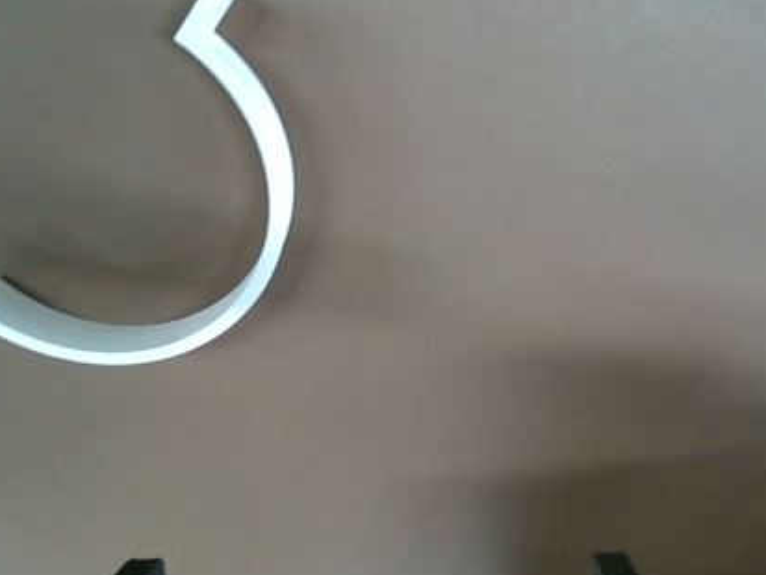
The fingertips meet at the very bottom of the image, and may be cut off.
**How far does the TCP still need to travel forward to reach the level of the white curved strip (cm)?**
15.4 centimeters

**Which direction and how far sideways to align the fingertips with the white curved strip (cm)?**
left: 17.8 centimeters

